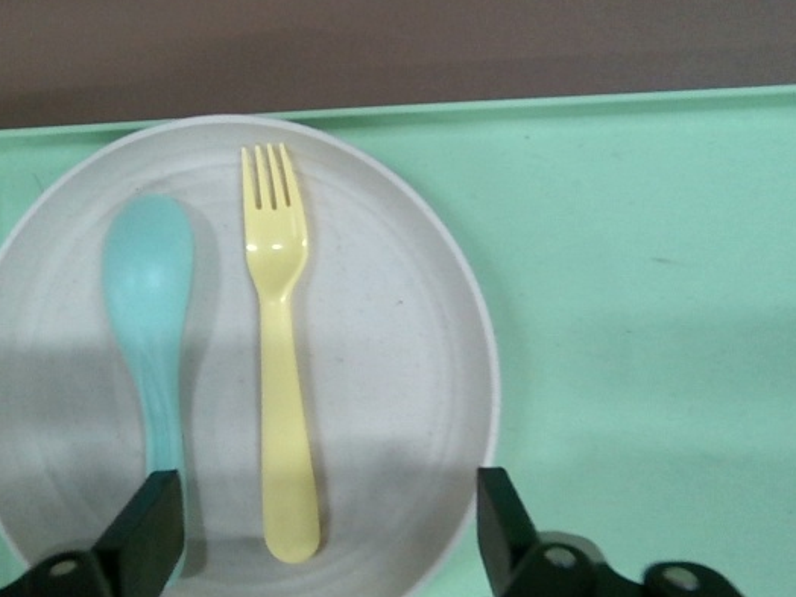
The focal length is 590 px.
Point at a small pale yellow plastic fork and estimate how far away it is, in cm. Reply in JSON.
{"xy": [277, 347], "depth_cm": 22.3}
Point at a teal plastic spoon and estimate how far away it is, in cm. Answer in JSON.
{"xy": [154, 318], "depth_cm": 21.4}
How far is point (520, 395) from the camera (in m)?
0.23
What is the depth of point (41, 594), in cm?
10.0
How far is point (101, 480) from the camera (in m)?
0.23
